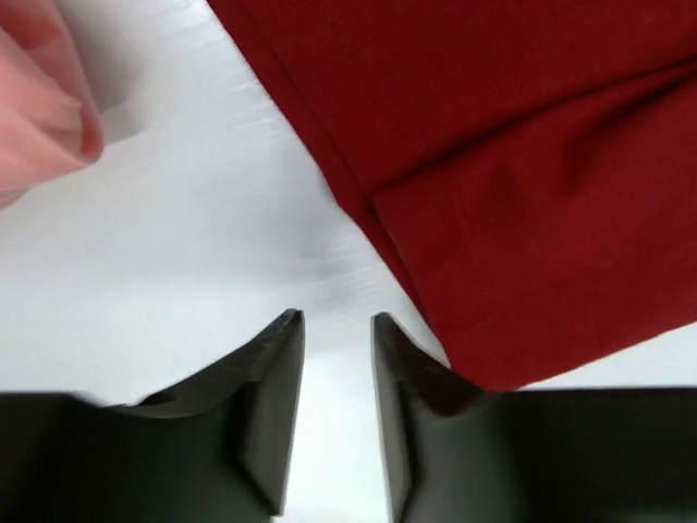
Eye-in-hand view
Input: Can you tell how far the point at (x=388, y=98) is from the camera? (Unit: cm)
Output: Approx. 12.8 cm
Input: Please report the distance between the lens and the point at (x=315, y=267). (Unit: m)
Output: Approx. 0.169 m
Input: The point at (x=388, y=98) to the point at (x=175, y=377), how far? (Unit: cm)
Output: Approx. 17.1 cm
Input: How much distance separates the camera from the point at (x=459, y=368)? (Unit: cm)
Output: Approx. 19.3 cm
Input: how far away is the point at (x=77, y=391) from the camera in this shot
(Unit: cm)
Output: Approx. 22.4 cm
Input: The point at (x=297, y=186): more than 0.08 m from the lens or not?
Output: Yes
